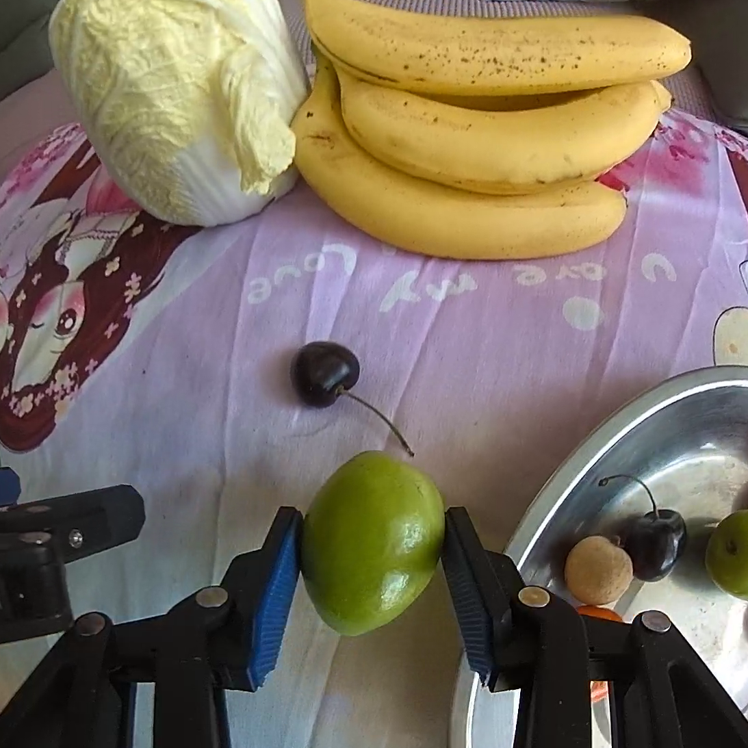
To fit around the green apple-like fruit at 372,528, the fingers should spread 0.037 m.
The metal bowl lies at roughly 0.133 m from the camera.
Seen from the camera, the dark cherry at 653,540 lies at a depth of 0.119 m.
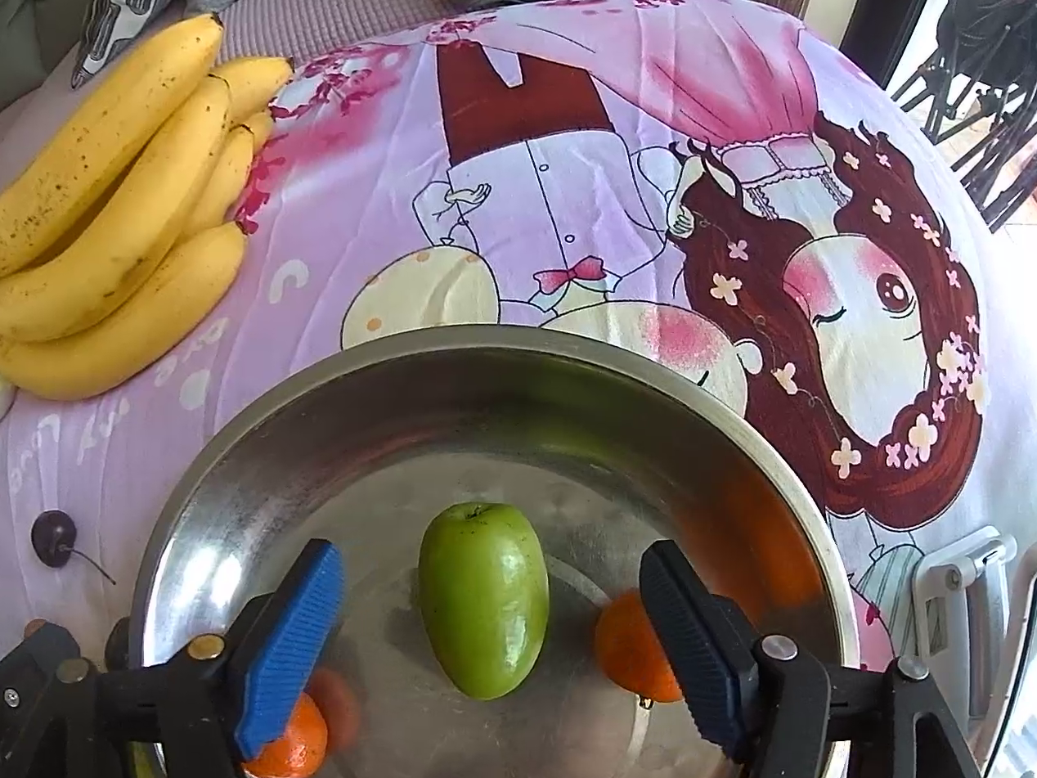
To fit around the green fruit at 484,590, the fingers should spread 0.035 m.
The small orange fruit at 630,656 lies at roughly 0.120 m from the camera.
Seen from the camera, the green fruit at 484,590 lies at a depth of 0.124 m.
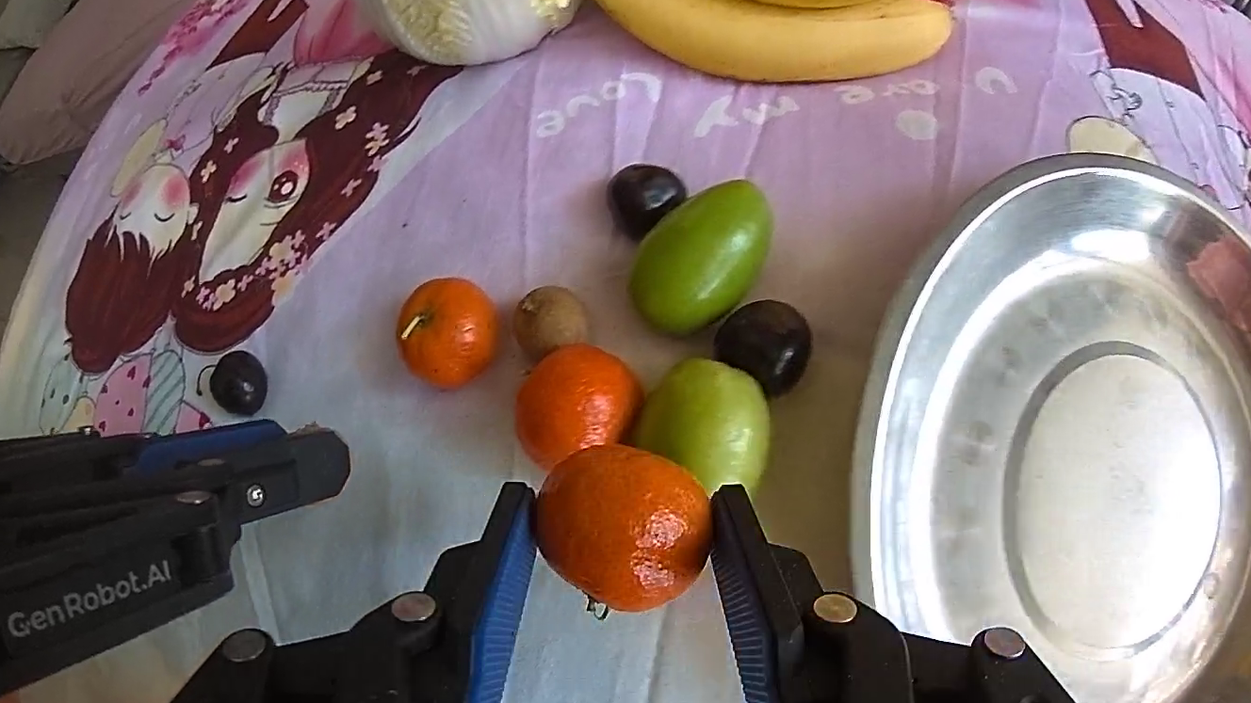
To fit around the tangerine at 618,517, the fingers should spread 0.035 m.
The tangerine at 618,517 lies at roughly 0.103 m from the camera.
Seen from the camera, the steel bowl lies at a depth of 0.146 m.
